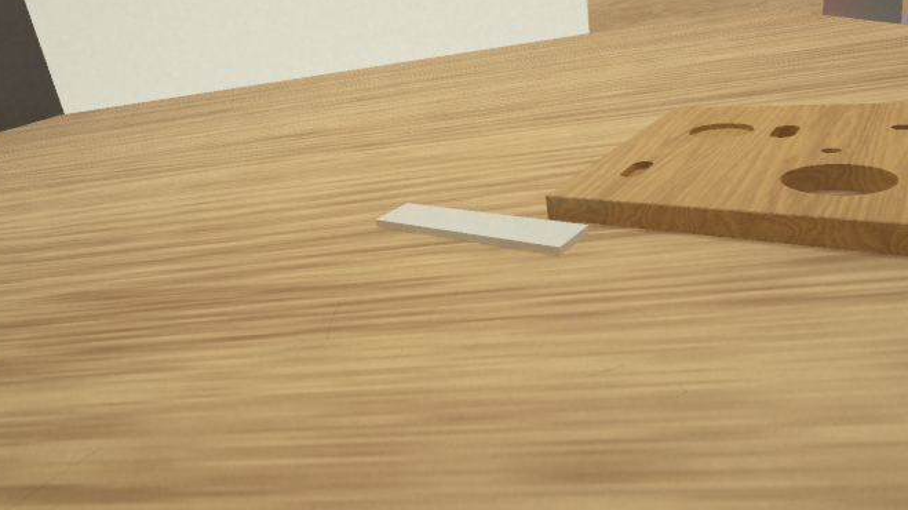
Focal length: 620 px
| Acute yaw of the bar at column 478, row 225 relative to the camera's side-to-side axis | 39° |
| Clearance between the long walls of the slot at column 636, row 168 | 1 centimeter |
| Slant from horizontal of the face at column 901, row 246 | 90° |
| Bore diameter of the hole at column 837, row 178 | 4 centimeters |
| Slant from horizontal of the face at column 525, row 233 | 0° |
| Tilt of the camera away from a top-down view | 67° |
